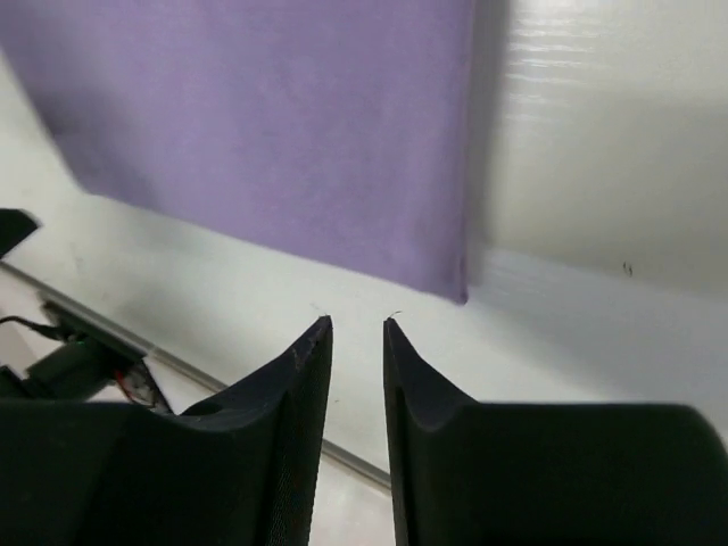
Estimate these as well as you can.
How much approach distance remains between the fingertips and the lavender cloth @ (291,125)? (in inches) Digits only. -> 2.8
In order to align with the lavender cloth, should the arm translate left or right? -> left
